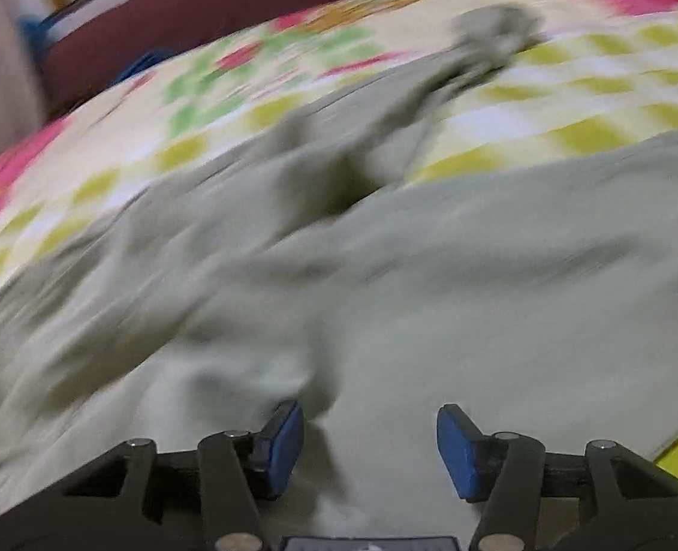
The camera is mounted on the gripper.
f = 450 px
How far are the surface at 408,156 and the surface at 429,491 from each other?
24.6 cm.
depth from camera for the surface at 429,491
13.5 cm.
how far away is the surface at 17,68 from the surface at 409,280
223.3 cm.
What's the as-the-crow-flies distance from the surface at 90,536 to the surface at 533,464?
8.6 cm.
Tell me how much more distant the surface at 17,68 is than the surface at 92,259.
122.4 cm.
